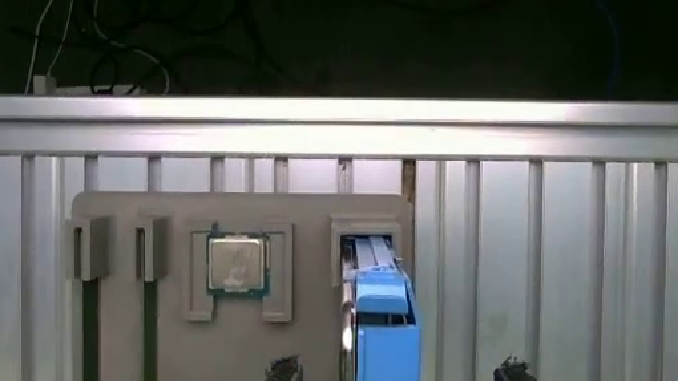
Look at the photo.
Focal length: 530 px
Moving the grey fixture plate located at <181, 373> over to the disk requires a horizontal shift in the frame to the right.
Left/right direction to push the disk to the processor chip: left.
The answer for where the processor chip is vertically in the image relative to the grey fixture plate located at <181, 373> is up.
